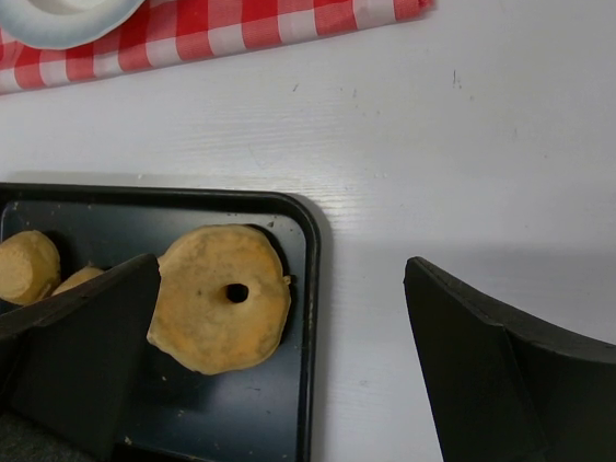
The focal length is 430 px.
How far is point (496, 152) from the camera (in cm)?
29.0
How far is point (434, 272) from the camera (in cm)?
12.6
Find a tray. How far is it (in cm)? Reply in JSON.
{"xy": [241, 422], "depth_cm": 34.0}
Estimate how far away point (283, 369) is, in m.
0.33
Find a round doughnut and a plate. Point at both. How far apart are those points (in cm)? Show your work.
Round doughnut: pixel (222, 309), depth ≈ 31.0 cm
Plate: pixel (57, 2), depth ≈ 37.5 cm
Offset in the image plane ≈ 30.0 cm
Depth offset = 37.5 - 31.0 = 6.5 cm
Distance = sqrt(offset in the image plane^2 + depth offset^2) = sqrt(30.0^2 + 6.5^2) = 30.7 cm
